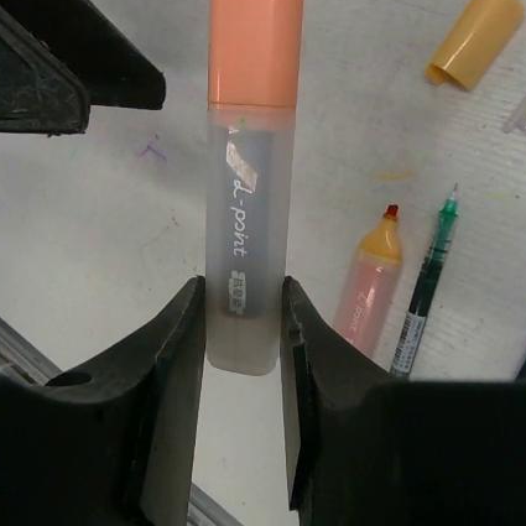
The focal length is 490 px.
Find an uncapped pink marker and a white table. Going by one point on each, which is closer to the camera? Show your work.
Uncapped pink marker: at (369, 291), depth ≈ 24.1 cm
White table: at (56, 217), depth ≈ 37.1 cm
Depths: 24.1 < 37.1
Answer: uncapped pink marker
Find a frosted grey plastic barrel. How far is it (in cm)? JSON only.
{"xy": [239, 229], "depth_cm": 13.2}
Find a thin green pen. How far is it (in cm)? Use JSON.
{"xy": [427, 272], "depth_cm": 23.3}
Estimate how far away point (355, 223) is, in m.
0.26
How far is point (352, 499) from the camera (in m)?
0.05
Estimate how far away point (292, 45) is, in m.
0.12
